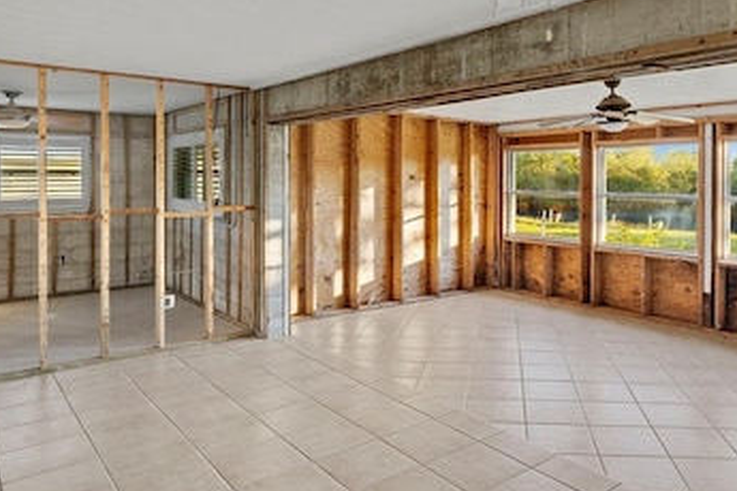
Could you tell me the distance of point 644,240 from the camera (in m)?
7.11

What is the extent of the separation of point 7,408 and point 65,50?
9.22 feet

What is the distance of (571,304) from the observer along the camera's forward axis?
7.79 meters

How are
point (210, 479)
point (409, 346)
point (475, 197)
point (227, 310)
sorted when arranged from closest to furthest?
1. point (210, 479)
2. point (409, 346)
3. point (227, 310)
4. point (475, 197)

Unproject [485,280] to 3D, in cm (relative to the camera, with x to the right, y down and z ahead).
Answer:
(205, 58, 918)

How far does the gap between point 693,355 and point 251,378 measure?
172 inches

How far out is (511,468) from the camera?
3.47 metres

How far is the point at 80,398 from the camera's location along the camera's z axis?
517cm

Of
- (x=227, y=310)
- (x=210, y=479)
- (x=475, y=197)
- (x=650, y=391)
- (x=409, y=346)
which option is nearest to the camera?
(x=210, y=479)

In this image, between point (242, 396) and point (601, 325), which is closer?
point (242, 396)

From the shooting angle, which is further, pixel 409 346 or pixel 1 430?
pixel 409 346

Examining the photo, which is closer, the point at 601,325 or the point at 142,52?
the point at 142,52

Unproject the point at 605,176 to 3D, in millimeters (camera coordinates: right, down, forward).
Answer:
(3533, -1018, 7517)

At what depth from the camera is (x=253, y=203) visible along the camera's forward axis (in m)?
6.67

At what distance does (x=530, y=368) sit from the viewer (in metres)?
5.21

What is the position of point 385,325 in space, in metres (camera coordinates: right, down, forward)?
(0.30, 0.96, 7.02)

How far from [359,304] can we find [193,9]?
5154mm

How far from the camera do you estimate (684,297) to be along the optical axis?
6539mm

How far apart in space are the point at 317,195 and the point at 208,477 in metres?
4.46

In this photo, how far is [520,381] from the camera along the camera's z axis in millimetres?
4908

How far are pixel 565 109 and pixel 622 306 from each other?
2.93 m

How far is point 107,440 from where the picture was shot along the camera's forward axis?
14.2 feet

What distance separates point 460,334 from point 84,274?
618cm
